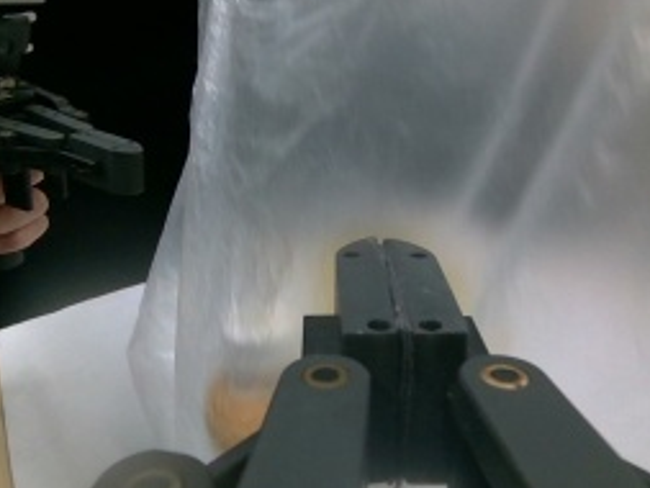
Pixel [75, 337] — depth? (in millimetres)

About 534 millimetres

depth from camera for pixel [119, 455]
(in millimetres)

About 396 millimetres

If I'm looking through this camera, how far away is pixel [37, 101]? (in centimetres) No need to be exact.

About 33 centimetres

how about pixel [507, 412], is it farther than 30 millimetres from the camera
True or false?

True

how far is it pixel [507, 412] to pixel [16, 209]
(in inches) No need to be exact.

About 13 inches

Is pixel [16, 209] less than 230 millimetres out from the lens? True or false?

False

